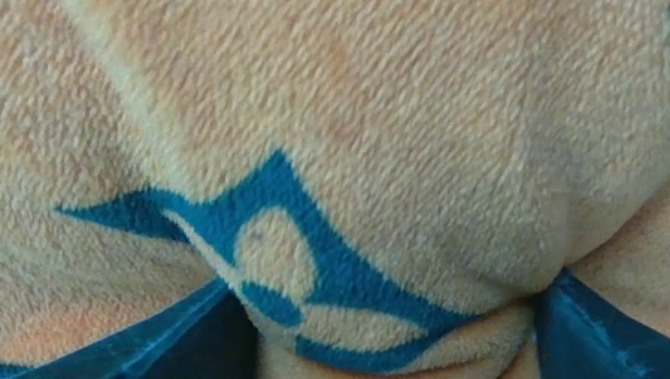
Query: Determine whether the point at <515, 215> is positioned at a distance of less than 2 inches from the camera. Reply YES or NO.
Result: NO.
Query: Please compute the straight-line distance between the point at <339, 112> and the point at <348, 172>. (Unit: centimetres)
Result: 1.0 centimetres.
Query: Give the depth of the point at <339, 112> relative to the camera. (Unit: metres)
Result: 0.101 metres.
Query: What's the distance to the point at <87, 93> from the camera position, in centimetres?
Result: 10.9 centimetres.
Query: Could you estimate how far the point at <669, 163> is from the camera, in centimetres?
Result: 10.5 centimetres.
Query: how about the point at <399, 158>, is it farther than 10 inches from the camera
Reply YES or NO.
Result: NO.
